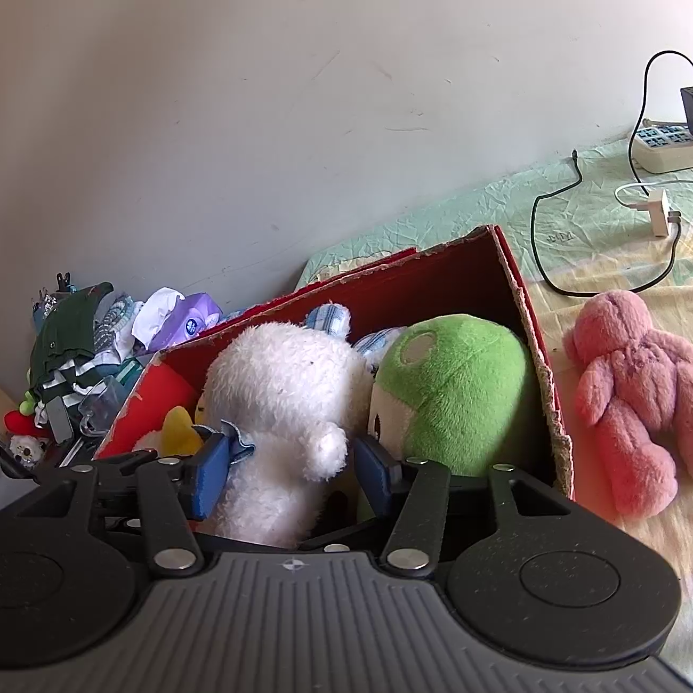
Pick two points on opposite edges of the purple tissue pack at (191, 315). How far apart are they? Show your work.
Real span ≈ 13.5 cm
Opposite edges: (150, 341), (214, 301)
Span in the image = √((214 − 150)² + (341 − 301)²) = 75 px
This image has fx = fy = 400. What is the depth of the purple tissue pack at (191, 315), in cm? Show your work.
Distance = focal length × real span / span in the image = 400 × 13.5 / 75 = 72.0 cm
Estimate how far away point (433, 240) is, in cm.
49.3
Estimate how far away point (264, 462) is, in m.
0.132
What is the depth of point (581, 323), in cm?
21.2
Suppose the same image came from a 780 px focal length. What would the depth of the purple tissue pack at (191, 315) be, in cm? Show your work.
Distance = focal length × real span / span in the image = 780 × 13.5 / 75 = 140.4 cm
